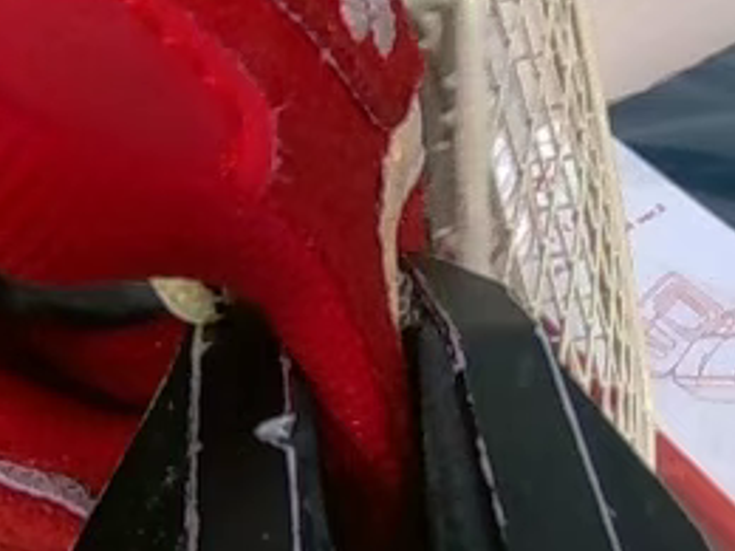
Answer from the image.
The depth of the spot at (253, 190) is 6.6 cm.
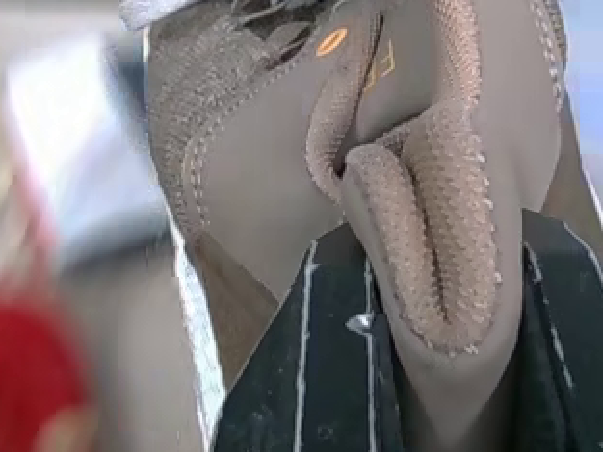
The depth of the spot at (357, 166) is 7.8 cm.
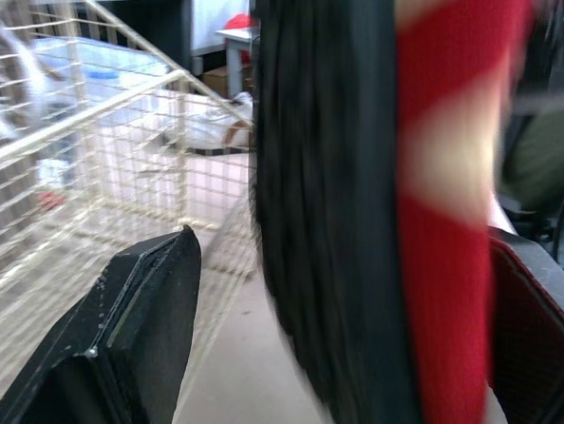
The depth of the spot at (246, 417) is 20.0 cm.
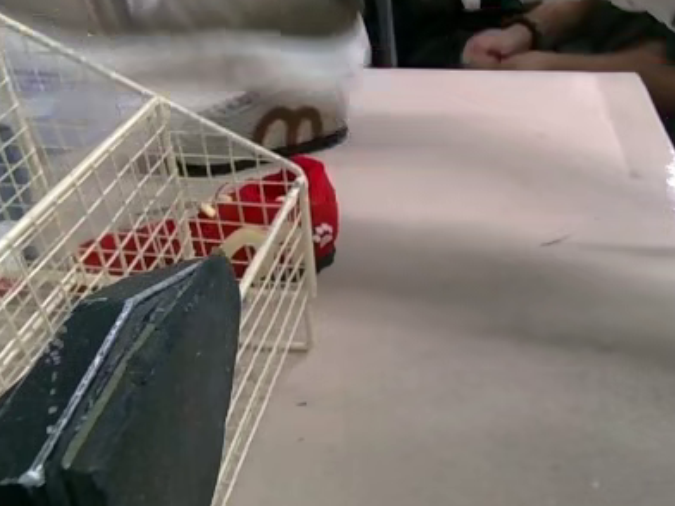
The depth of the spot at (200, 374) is 8.3 cm.
